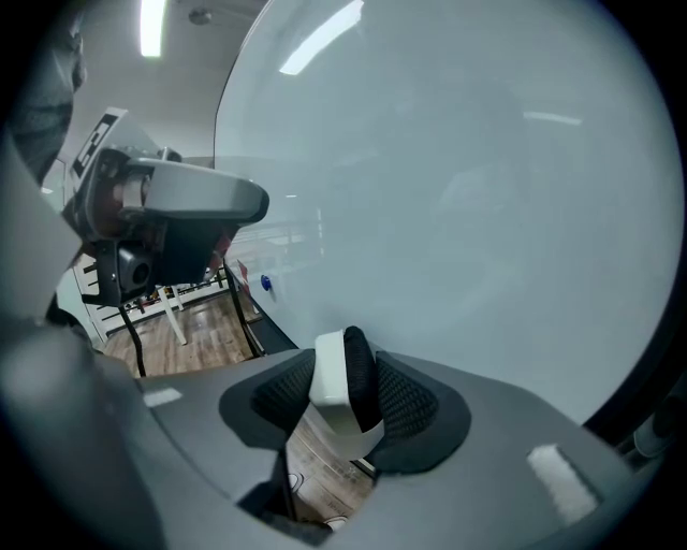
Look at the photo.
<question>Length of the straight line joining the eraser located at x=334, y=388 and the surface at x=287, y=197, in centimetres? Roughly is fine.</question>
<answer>approximately 19 centimetres</answer>
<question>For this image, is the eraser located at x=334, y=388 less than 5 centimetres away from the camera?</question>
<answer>no</answer>
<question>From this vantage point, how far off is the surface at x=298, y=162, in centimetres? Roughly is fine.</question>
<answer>approximately 14 centimetres</answer>
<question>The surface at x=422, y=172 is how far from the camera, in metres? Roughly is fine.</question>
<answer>approximately 0.07 metres</answer>
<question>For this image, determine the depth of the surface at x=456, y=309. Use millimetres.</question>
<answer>approximately 78 millimetres</answer>
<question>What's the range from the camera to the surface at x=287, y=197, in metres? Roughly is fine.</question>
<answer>approximately 0.17 metres</answer>
